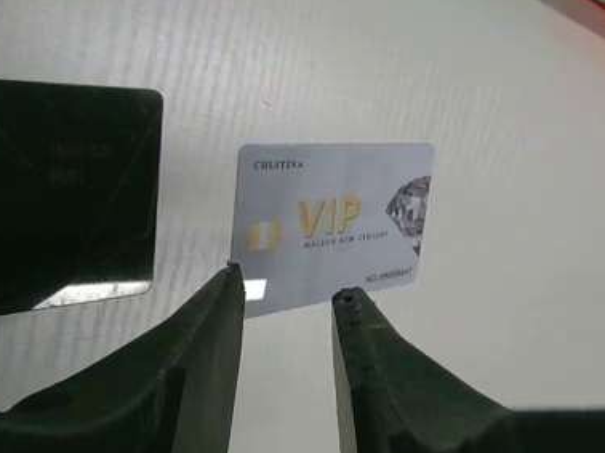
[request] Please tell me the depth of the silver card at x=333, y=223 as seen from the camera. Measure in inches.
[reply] 8.1 in
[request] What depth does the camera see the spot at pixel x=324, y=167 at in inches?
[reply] 7.8 in
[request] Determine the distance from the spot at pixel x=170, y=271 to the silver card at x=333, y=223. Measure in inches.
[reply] 2.3 in
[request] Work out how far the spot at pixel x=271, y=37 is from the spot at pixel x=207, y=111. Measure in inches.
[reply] 1.1 in
